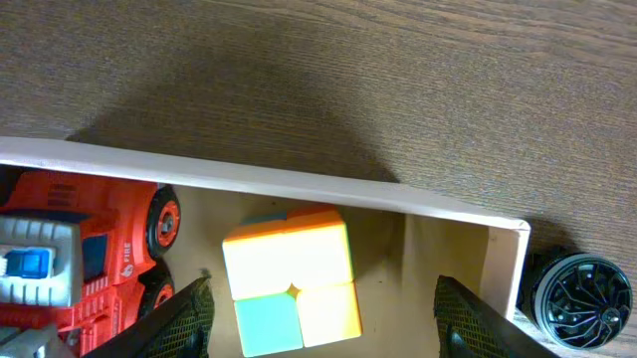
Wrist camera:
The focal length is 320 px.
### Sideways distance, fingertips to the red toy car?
About 3.0 inches left, I think.

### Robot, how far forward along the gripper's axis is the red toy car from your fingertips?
Looks like 1.3 inches.

